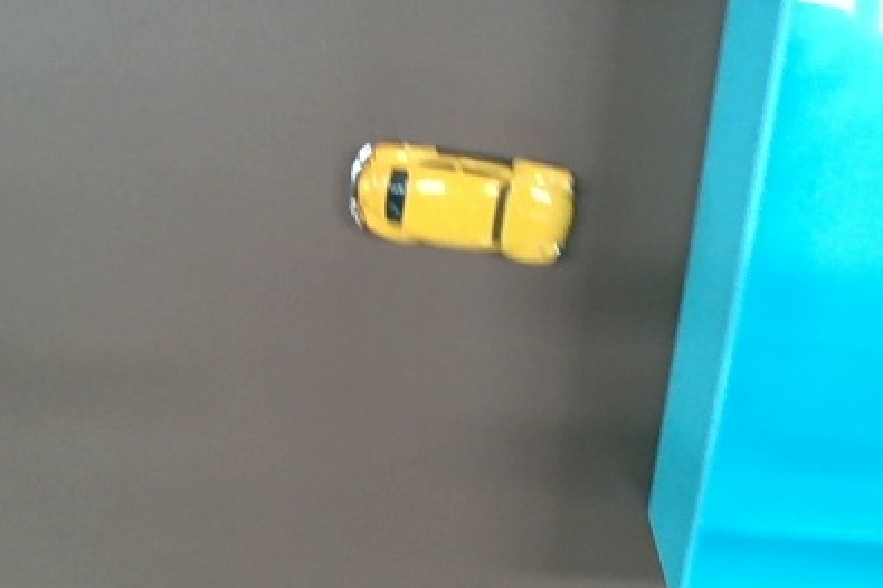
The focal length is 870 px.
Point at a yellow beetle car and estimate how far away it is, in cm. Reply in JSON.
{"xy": [434, 195], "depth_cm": 40.6}
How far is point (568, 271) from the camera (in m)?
0.46
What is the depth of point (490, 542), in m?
0.50
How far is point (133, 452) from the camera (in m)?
0.49
